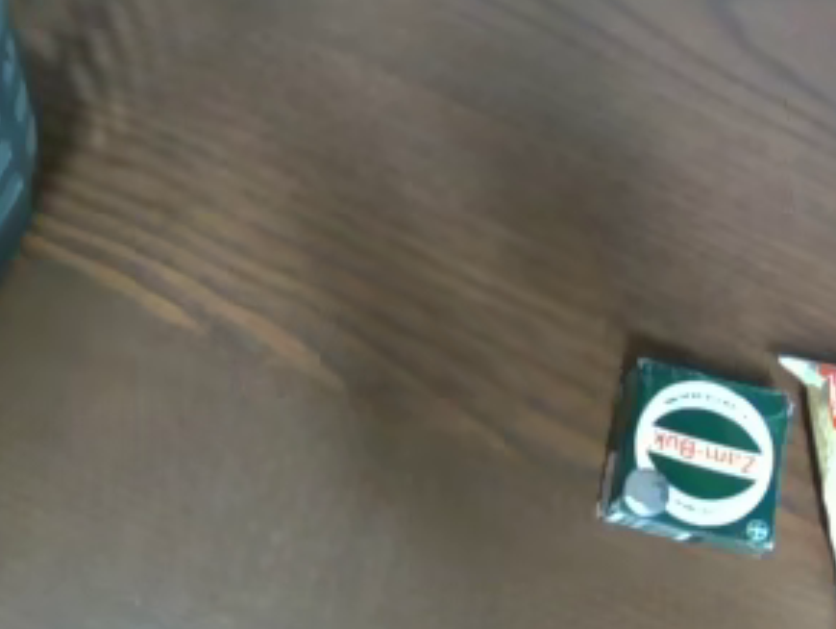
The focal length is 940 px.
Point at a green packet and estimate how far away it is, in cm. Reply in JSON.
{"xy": [696, 434], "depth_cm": 35.8}
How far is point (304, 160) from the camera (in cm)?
40.4
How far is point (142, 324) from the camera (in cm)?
37.5
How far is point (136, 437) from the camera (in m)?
0.36
